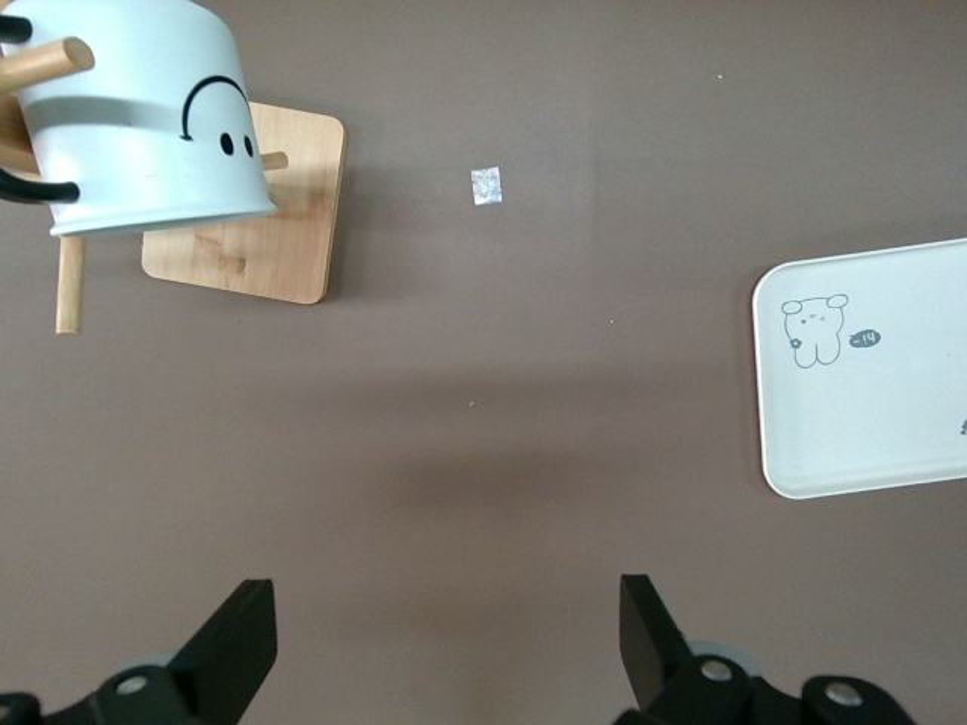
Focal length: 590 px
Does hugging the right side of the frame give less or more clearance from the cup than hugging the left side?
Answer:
more
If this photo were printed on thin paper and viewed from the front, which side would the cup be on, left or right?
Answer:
left
